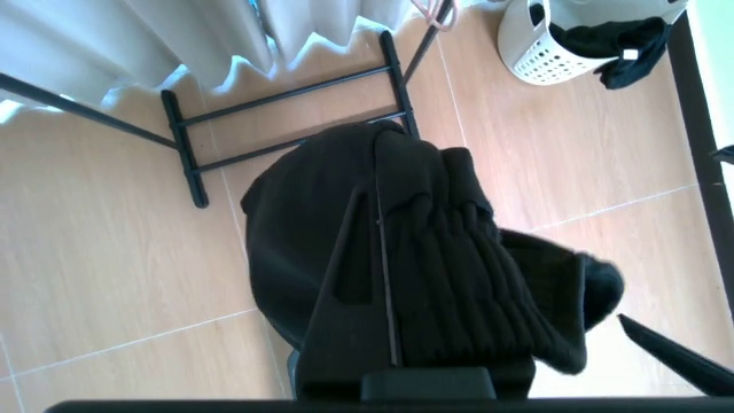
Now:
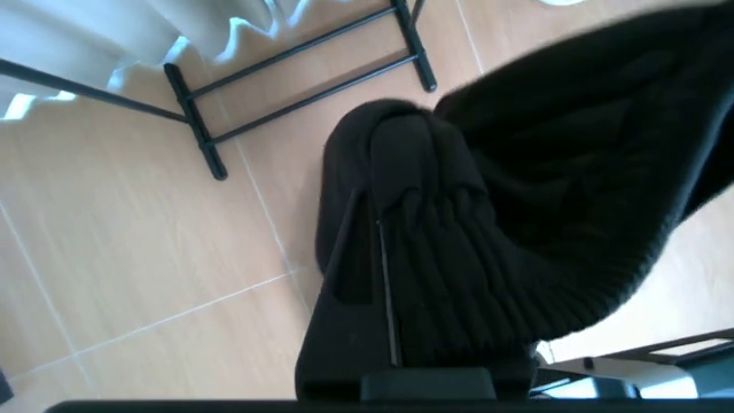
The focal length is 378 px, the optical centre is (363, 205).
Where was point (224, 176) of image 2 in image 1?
[205, 204]
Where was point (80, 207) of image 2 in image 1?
[50, 219]
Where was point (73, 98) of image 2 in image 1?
[63, 112]
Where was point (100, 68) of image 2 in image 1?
[96, 85]
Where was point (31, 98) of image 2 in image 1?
[19, 105]
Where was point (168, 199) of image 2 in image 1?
[144, 220]
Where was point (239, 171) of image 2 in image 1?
[220, 201]
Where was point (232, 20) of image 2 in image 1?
[234, 57]
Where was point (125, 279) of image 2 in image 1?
[85, 298]
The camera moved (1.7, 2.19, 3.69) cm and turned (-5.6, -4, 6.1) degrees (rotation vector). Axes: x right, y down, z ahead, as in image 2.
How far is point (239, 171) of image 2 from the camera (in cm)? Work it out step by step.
In image 1: (220, 201)
Lens distortion: small
With the camera's turn undone = (220, 201) rotated by (5.6, 4, -6.1) degrees = (247, 178)
Parallax in x = 247 - 239 = 8 px, too small to triangulate
Depth by eye ≈ 126.5 cm
